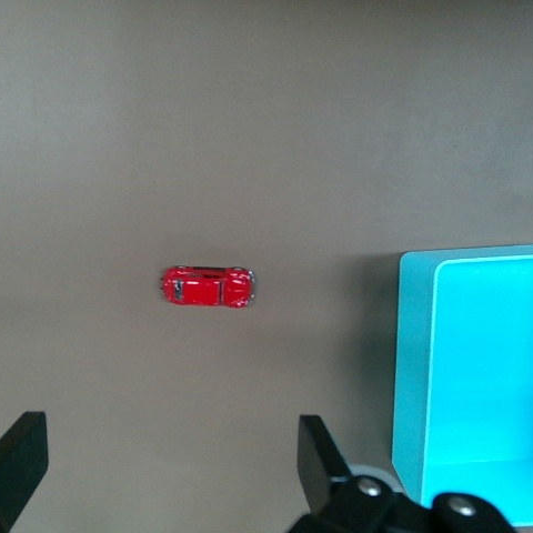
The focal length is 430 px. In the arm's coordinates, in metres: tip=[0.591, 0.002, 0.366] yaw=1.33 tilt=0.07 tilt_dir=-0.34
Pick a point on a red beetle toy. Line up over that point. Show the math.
Red beetle toy: pixel (188, 285)
Where the gripper would land: (195, 262)
Gap right in the image ≈ -0.008 m
Gap up in the image ≈ -0.023 m
Image right, in the arm's axes = (cos(yaw), sin(yaw)) = (cos(1.33), sin(1.33)) = (0.238, 0.971)
Image up, in the arm's axes = (-sin(yaw), cos(yaw)) = (-0.971, 0.238)
Move = gap right × image right + gap up × image up = -0.008 × (0.238, 0.971) + (-0.023) × (-0.971, 0.238) = (0.020, -0.013) m
Target = tip + move = (0.591, 0.002) + (0.020, -0.013) = (0.611, -0.011) m
Distance to move = √(0.020² + (-0.013)²) = 0.024 m
Lined up to begin with (within 0.02 m)? 0.024 ≥ 0.02, so no
